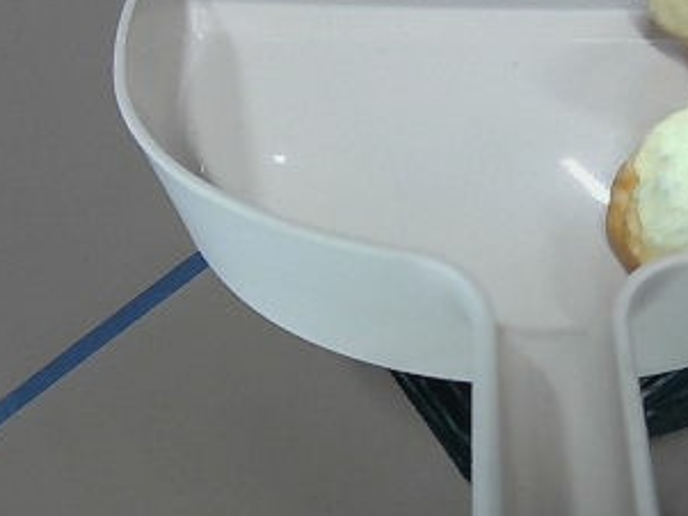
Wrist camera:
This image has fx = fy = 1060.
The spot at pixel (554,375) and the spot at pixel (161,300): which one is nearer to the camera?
The spot at pixel (554,375).
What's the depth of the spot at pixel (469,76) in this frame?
About 28.9cm.
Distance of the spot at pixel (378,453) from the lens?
About 47.5cm.
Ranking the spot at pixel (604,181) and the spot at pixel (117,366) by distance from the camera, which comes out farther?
The spot at pixel (117,366).
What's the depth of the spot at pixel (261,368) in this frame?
About 50.2cm.
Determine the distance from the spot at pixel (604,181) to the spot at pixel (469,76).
About 4.8cm.
